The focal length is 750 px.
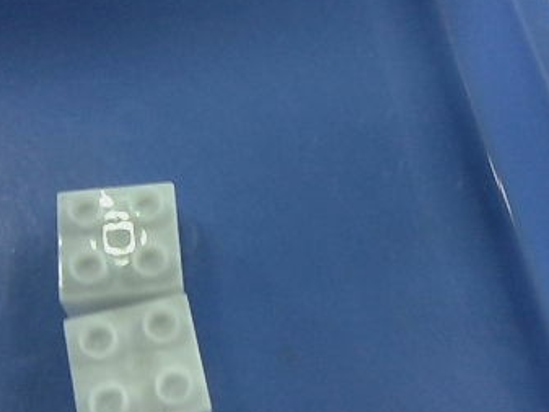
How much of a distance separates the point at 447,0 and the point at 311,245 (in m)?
0.109

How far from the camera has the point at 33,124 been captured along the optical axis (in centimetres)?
24.2

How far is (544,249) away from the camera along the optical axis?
23.0cm

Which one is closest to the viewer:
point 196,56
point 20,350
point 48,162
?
point 20,350

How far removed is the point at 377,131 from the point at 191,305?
8.5 cm

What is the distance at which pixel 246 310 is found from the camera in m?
0.223

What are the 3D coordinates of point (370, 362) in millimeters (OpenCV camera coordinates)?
(28, 45, 220)

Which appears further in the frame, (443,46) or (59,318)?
(443,46)

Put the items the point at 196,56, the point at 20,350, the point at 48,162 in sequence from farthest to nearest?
the point at 196,56
the point at 48,162
the point at 20,350

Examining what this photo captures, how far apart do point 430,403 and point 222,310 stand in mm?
66

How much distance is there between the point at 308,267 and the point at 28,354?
8.3cm

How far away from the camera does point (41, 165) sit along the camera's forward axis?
23.6 cm

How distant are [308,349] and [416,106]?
9.2 cm

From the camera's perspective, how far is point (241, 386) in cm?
21.4

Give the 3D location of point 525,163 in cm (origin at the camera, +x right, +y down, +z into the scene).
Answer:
(8.0, -1.4, 23.7)

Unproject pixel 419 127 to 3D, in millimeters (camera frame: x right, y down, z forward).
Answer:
(49, -27, 253)

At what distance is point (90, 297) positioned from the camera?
0.661ft

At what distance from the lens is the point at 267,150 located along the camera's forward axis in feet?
0.803

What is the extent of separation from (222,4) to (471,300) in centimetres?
13.4

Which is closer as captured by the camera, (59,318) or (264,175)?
(59,318)

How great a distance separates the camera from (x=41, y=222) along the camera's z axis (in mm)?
229

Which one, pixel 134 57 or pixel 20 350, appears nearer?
pixel 20 350

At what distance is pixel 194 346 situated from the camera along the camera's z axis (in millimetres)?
199
